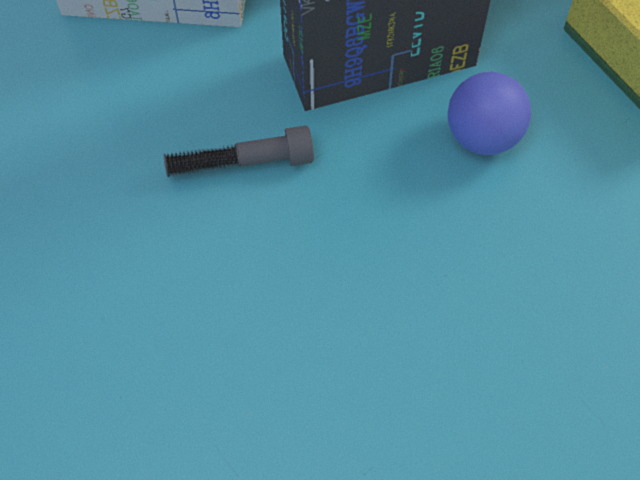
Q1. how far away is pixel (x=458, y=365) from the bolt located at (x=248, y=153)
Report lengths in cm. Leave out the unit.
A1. 14.1

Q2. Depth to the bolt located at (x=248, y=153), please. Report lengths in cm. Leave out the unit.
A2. 46.2

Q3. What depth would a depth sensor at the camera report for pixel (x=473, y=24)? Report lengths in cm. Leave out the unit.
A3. 47.1

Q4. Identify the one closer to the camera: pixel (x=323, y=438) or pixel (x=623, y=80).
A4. pixel (x=323, y=438)

